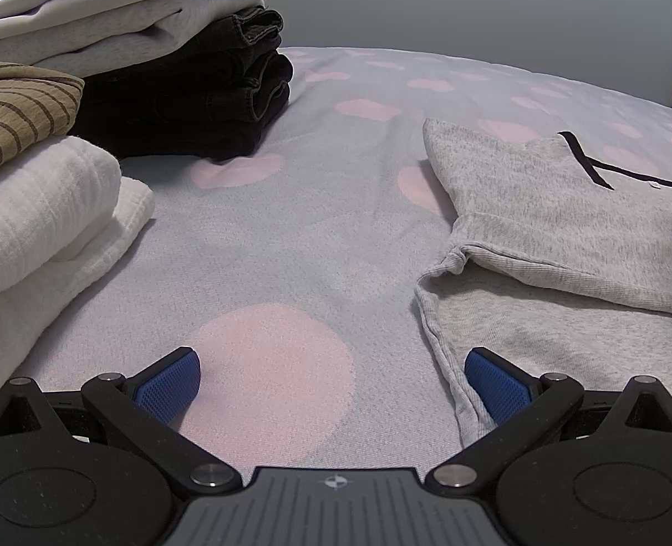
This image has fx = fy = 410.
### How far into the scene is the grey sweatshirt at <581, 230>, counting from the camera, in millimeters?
Approximately 221 mm.

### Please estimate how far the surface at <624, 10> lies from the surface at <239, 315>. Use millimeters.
Approximately 2035 mm.

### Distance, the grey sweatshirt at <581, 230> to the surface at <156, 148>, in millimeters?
Approximately 319 mm.

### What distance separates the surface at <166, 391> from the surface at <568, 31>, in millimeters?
Approximately 1936 mm.

